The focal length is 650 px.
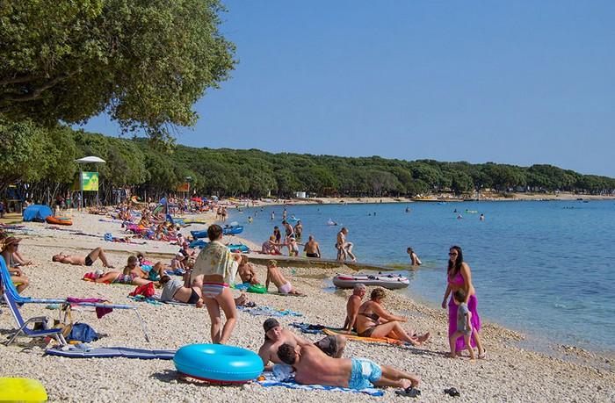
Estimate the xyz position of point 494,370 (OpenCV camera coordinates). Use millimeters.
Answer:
(2704, 2443, 9352)

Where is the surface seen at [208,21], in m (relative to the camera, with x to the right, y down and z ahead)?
(-2.57, -4.68, 16.78)

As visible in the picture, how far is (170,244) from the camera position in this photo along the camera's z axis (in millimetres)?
28078

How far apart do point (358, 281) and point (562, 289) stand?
8483mm

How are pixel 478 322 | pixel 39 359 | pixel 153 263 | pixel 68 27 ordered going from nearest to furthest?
pixel 39 359 → pixel 478 322 → pixel 68 27 → pixel 153 263

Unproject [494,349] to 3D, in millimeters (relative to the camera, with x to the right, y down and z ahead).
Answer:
(3345, 2660, 11570)

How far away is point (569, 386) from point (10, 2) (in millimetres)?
9279

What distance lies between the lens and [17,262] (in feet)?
40.7

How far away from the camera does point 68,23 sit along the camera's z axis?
1177cm

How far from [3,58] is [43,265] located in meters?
5.37

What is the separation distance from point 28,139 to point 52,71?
64.8 feet

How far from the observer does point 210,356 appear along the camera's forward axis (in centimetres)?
640

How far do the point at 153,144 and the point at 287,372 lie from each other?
412 inches

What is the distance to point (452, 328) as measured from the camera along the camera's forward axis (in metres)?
9.65

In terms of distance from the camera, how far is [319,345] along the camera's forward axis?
750cm

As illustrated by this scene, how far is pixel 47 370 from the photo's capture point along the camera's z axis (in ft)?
20.2

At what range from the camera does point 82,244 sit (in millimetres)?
23141

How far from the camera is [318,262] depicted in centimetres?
2334

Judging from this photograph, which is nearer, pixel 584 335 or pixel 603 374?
pixel 603 374

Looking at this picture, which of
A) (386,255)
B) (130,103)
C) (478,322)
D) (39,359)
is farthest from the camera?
(386,255)

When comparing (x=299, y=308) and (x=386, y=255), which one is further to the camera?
(x=386, y=255)

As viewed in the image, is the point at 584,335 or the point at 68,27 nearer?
the point at 68,27

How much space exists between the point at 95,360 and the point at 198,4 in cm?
1050
